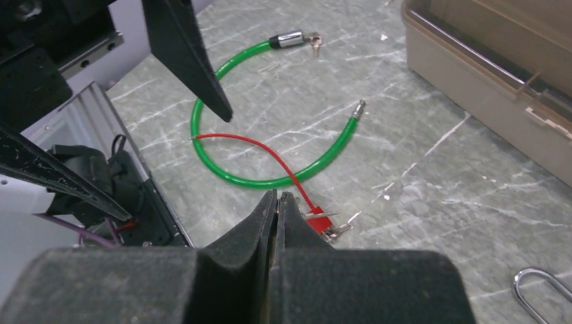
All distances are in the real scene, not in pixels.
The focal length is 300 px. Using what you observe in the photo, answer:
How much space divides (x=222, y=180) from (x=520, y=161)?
406mm

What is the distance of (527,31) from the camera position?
0.849 ft

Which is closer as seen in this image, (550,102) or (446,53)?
(550,102)

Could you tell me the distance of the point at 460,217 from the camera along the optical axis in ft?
1.188

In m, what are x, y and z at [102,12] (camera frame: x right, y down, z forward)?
(-0.109, -0.089, 0.177)

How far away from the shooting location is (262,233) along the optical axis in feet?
0.295

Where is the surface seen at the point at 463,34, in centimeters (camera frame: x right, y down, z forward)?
(19.3, -13.8, 31.6)

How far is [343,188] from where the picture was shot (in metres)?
0.412

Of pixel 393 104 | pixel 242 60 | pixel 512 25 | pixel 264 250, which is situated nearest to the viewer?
pixel 264 250

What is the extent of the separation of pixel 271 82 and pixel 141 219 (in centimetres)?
30.4

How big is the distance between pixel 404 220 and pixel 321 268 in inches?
15.01

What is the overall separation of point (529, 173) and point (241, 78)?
44.0cm

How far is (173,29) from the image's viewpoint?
171mm

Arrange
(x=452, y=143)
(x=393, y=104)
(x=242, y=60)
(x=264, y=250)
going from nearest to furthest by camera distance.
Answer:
(x=264, y=250), (x=452, y=143), (x=393, y=104), (x=242, y=60)

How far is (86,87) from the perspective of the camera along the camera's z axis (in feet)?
2.019

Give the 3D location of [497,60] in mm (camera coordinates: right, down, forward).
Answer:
(217, -104, 298)

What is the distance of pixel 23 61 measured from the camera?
0.144 meters

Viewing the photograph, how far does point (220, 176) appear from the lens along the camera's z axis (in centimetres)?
46.0

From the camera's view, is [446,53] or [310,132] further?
[310,132]

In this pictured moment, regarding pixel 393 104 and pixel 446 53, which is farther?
pixel 393 104

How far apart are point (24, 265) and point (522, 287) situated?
733 mm

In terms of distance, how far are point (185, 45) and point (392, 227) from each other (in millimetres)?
321

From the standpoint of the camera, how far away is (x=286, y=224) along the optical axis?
0.098 m
